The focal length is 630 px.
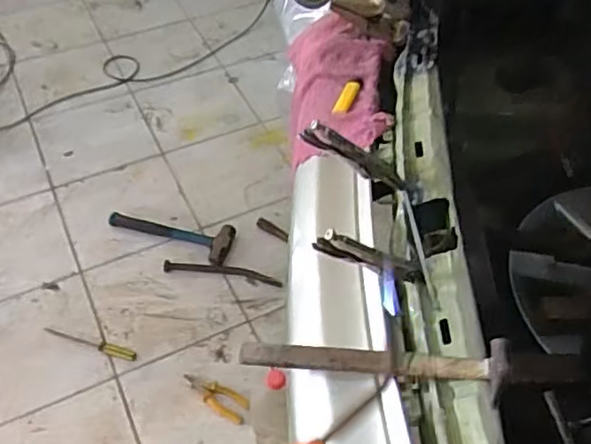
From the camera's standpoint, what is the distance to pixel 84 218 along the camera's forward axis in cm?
166.3

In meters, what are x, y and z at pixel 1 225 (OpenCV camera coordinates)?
(-0.760, 0.010, 1.663)

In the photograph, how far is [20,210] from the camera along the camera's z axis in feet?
5.574

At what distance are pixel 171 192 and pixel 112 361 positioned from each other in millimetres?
488

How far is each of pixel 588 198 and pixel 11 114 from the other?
1.652 m

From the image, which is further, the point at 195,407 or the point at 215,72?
the point at 215,72

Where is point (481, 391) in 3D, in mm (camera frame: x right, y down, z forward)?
(178, 162, 599)

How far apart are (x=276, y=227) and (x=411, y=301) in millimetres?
922

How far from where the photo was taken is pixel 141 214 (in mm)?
1659

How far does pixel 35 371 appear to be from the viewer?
1.389 metres

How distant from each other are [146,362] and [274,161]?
0.693 meters

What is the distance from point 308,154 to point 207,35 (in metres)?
1.546

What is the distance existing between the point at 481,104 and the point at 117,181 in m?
0.978

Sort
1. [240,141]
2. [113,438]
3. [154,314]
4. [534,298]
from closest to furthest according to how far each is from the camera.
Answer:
[534,298] → [113,438] → [154,314] → [240,141]

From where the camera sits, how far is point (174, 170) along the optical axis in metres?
1.756

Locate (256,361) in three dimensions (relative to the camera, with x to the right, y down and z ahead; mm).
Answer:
(-41, 147, 669)

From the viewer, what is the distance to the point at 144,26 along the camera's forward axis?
2.412 m

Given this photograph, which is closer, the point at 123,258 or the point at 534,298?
the point at 534,298

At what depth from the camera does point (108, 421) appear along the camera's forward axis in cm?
131.4

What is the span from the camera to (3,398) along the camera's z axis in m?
1.346

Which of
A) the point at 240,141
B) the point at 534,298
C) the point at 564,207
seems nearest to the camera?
the point at 534,298

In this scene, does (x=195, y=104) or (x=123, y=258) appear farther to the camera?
(x=195, y=104)

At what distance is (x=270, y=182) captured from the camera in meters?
1.767
